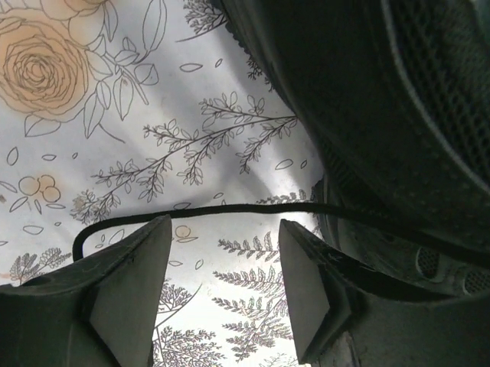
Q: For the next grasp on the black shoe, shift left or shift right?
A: That's right.
